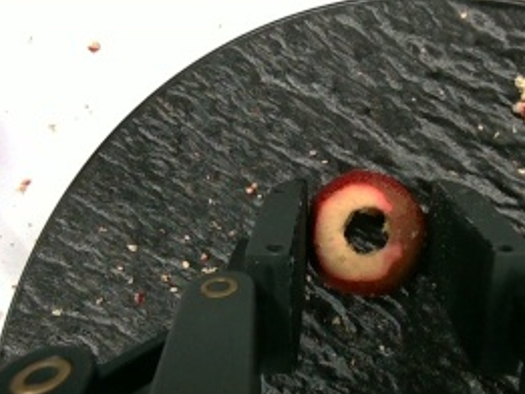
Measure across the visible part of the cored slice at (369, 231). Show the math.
Physical span: about 2.8 cm
Endpoints: (369, 171), (369, 294)
Span in pixels = 294 - 171 = 123 px
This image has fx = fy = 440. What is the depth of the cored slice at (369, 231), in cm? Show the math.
Distance from the camera = focal length * physical span / span in pixels = 440 * 2.8 / 123 = 10.0 cm
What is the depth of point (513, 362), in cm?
7.3
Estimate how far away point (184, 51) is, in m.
0.148
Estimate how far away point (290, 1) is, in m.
0.143
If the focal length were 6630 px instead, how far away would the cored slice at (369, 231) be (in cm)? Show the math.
Distance from the camera = focal length * physical span / span in pixels = 6630 * 2.8 / 123 = 150.9 cm
